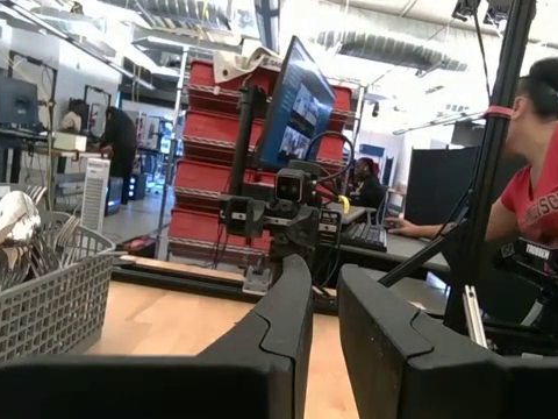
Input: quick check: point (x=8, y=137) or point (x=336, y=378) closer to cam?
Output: point (x=336, y=378)
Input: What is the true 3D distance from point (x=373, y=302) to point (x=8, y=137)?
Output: approx. 14.6 feet
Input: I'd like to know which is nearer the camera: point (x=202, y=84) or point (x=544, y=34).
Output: point (x=202, y=84)
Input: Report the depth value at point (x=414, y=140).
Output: approx. 16.8 feet
